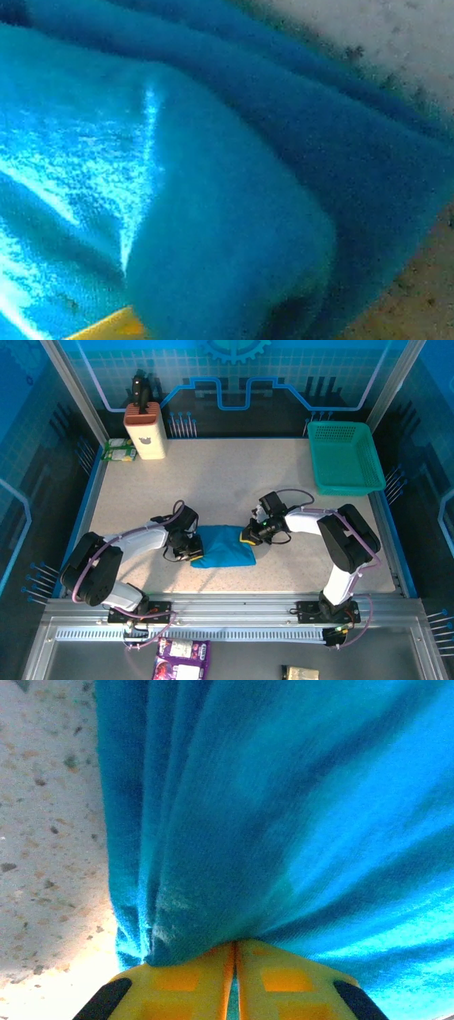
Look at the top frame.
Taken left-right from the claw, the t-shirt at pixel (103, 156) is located 1.5 centimeters to the left.
